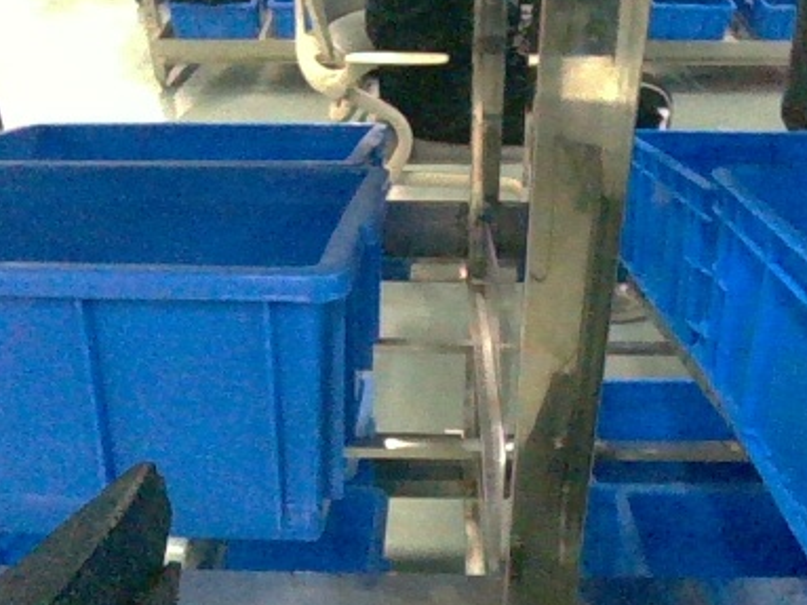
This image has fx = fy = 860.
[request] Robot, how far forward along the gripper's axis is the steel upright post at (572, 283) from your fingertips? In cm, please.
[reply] 23.6cm
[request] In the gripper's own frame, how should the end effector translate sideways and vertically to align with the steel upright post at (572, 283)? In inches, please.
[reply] Right: 1.7in, down: 4.0in
